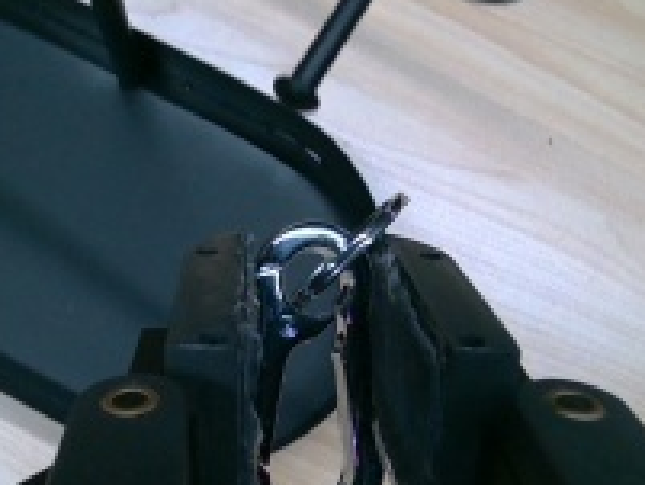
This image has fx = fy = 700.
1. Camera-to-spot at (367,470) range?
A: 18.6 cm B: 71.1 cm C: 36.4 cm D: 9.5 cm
D: 9.5 cm
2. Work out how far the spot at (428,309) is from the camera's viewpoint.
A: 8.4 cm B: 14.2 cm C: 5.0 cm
A: 8.4 cm
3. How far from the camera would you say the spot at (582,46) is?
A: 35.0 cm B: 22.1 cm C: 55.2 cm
A: 35.0 cm
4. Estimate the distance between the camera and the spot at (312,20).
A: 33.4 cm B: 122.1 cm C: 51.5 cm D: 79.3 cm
A: 33.4 cm
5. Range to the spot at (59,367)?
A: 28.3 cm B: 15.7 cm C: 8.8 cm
A: 28.3 cm
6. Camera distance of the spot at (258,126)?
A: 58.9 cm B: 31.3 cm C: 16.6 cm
B: 31.3 cm
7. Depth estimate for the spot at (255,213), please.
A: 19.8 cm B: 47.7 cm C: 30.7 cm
C: 30.7 cm
